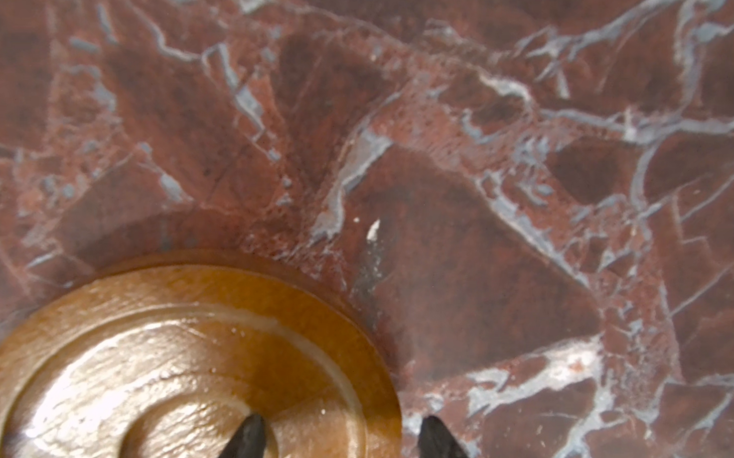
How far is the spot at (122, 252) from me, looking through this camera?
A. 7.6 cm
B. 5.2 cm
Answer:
A
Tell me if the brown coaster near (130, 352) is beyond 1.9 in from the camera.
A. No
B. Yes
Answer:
B
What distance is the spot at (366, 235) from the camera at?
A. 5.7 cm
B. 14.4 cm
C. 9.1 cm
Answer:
C
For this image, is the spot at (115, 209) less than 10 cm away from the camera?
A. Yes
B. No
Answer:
A
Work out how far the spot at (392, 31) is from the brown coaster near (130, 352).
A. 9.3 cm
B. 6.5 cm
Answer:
A
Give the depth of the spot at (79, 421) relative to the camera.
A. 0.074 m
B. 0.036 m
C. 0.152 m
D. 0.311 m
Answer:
A
